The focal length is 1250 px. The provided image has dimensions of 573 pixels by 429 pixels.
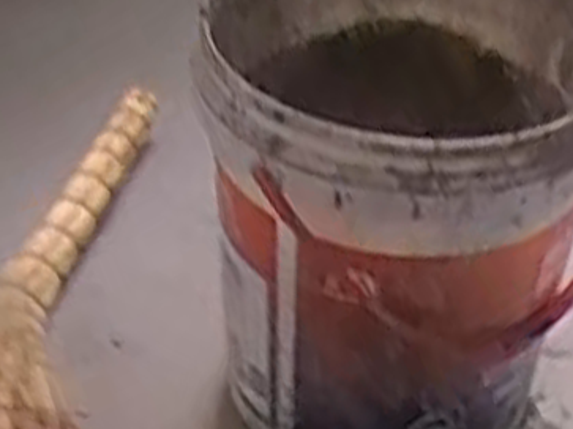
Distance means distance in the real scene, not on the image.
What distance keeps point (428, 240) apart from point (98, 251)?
42.7cm

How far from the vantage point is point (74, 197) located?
112.2 cm

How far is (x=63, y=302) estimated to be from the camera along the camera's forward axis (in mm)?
1069

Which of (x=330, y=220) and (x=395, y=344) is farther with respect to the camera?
(x=395, y=344)

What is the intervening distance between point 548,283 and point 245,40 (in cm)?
27.5

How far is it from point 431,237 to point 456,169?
1.98 inches

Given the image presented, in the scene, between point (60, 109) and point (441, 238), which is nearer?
point (441, 238)

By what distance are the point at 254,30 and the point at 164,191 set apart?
1.002 ft

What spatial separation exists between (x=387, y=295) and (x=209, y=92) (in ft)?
0.66

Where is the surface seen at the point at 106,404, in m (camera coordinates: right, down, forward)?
(-0.151, 0.160, 1.049)

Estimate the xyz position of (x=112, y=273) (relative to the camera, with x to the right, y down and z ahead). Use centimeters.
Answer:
(-15.3, 5.2, 110.3)

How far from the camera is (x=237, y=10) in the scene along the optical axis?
2.835 ft

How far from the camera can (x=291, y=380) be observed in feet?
3.04

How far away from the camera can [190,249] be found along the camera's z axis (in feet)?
3.71

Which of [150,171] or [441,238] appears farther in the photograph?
[150,171]

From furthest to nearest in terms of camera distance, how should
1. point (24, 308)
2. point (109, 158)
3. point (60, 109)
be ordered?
point (60, 109) → point (109, 158) → point (24, 308)

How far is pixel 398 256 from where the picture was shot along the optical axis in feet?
2.54

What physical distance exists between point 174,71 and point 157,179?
0.11 m

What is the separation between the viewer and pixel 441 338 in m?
0.83

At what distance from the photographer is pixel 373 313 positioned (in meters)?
0.83

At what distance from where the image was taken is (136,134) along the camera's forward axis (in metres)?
1.18

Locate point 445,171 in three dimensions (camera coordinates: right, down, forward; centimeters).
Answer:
(9.5, -2.6, 74.2)

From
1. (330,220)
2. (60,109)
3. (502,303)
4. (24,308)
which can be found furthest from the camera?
(60,109)
